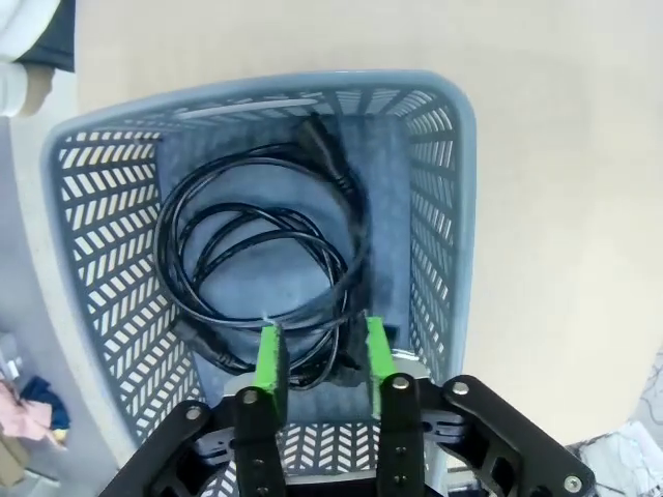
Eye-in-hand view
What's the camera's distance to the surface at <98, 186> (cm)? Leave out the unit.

20.7

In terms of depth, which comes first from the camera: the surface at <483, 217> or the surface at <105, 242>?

surface at <105, 242>

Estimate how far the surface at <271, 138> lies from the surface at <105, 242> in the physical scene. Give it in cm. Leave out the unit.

14.1

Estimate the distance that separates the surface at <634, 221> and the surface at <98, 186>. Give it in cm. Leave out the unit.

43.9

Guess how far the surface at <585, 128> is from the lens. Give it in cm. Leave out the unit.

25.2

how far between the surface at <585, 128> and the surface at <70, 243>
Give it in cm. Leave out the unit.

38.3

